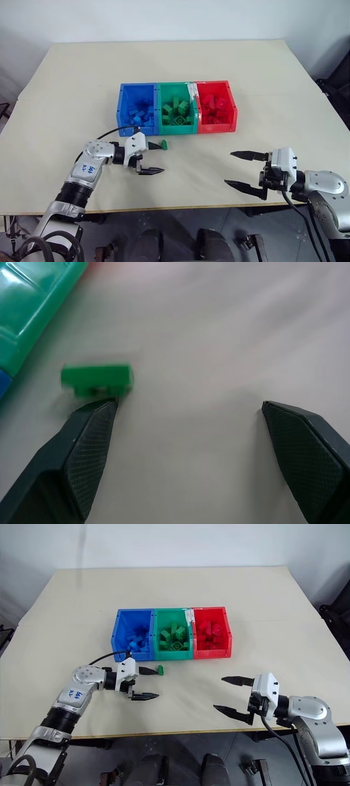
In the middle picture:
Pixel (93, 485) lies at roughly 7.2 cm from the camera.
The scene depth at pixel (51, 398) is 10.5 cm.
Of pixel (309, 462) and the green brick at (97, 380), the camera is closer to pixel (309, 462).
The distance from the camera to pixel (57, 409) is 10.2 cm.
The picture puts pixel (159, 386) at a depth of 11.0 cm.
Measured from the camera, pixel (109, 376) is 9.6 cm away.
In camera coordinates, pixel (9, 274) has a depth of 9.8 cm.
